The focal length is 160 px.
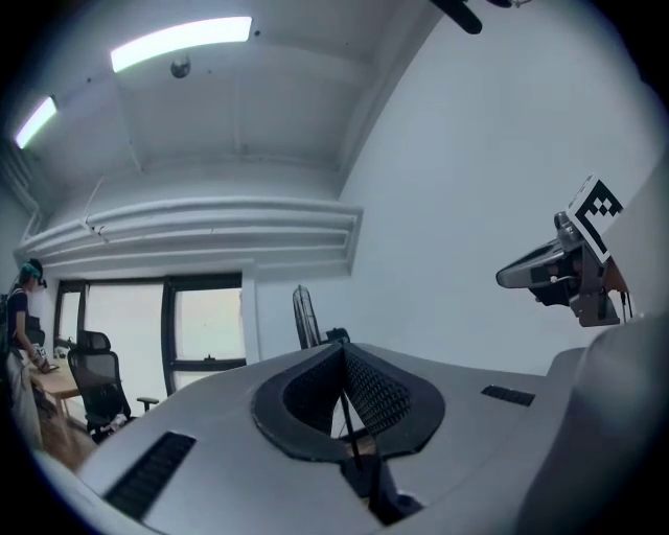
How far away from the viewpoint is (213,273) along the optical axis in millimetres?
1338

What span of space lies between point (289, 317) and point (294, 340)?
199 mm

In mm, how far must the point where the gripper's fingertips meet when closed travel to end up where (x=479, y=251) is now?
692

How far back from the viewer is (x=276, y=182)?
159.4 cm

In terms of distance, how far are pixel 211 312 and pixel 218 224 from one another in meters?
0.868

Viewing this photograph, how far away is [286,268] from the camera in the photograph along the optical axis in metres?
1.430

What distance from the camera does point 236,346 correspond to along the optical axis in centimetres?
125.0

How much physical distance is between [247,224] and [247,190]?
589mm

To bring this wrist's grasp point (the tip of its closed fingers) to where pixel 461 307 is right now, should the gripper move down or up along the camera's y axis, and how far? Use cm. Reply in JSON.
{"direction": "down", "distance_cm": 12.5}

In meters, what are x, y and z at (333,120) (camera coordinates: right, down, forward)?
(-0.050, -1.756, 1.493)

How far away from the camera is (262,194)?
1.482 m

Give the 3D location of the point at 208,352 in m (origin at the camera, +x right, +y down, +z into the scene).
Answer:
(-1.226, 0.811, 1.144)

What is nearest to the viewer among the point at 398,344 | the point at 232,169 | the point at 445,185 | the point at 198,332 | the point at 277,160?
the point at 445,185

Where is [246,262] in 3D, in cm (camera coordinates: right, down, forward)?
(-81.5, -3.9, 129.0)

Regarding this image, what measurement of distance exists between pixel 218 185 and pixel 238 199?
2.748ft

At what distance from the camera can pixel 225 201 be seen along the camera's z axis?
2.921 feet

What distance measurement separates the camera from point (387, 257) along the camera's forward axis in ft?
3.519

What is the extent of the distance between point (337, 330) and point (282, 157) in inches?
84.09

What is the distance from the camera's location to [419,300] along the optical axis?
0.816 metres

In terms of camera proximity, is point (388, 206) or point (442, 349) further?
point (388, 206)

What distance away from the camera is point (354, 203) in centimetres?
144.4

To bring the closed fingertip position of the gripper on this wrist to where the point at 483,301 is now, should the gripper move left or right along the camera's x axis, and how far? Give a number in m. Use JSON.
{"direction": "right", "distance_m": 0.569}

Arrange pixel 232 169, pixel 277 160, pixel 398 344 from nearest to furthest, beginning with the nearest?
pixel 398 344 < pixel 232 169 < pixel 277 160

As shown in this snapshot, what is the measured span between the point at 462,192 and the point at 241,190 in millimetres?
1838

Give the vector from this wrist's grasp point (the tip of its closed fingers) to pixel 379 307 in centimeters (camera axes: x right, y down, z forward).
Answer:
(31.2, 25.7, 105.7)

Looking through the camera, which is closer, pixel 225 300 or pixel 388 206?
pixel 388 206
